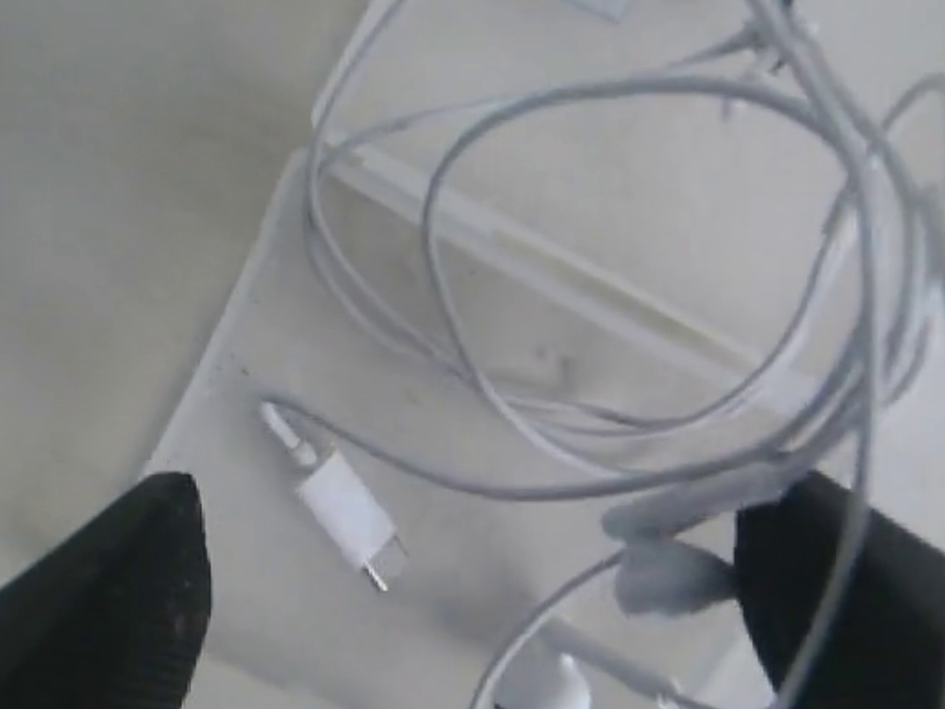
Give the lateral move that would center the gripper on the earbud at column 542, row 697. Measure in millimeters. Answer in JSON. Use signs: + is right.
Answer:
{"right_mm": 15}
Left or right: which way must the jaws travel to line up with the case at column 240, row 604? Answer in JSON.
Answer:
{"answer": "left"}
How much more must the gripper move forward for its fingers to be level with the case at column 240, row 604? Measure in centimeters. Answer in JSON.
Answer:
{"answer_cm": 3.2}
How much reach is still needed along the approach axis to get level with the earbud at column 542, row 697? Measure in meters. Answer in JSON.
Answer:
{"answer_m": 0.025}
